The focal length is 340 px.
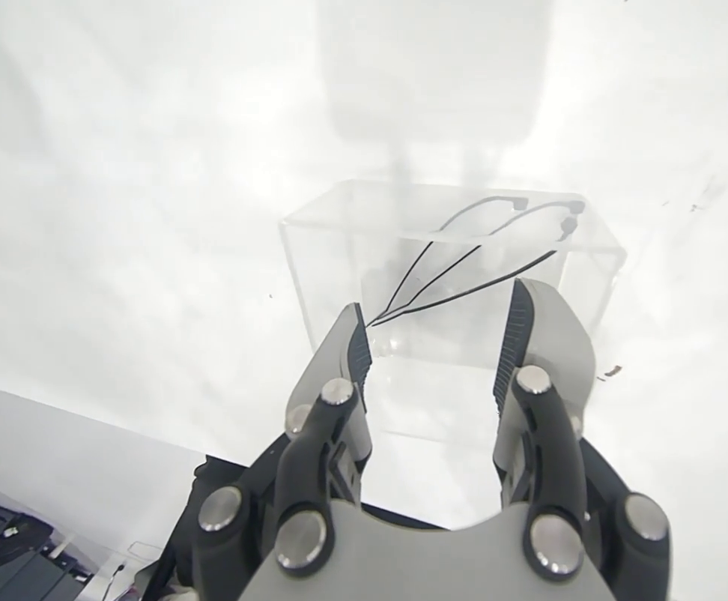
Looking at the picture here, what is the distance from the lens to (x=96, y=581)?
13.567 ft

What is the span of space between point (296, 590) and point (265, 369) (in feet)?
0.577

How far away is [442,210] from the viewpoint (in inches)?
5.02

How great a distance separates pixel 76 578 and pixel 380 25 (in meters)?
5.757

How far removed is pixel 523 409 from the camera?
7.5cm

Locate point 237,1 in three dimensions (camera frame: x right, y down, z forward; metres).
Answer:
(-0.038, -0.095, 0.117)

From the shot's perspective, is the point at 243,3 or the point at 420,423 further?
the point at 420,423

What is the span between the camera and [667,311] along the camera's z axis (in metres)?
0.114

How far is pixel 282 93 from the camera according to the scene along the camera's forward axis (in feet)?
0.419

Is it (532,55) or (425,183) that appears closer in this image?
(532,55)

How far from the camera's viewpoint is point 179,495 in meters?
2.526

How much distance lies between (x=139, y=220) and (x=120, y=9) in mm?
84

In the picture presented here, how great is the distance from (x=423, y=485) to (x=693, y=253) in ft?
0.742

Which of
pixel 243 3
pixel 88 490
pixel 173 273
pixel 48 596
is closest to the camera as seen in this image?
pixel 243 3

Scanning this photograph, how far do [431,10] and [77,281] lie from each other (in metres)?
0.236

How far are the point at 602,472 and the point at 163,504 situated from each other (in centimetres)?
330.7

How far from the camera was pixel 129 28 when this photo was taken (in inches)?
5.34

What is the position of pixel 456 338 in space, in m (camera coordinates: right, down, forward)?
(0.047, 0.019, 0.161)

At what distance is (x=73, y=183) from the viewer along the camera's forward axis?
0.187 m

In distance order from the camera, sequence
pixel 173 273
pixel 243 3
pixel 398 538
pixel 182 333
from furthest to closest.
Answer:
1. pixel 182 333
2. pixel 173 273
3. pixel 243 3
4. pixel 398 538

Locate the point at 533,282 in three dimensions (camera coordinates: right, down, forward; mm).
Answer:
(57, -6, 102)

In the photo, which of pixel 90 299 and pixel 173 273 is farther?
pixel 90 299

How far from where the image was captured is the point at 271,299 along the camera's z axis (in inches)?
7.42
